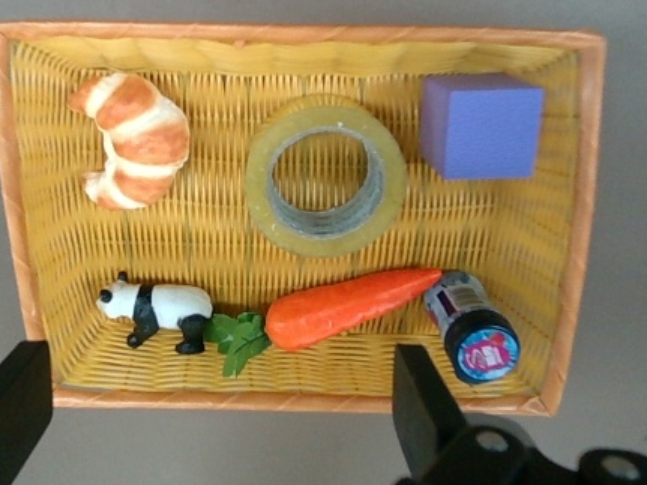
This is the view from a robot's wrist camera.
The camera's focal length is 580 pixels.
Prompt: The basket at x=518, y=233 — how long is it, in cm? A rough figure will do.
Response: My estimate is 40 cm.

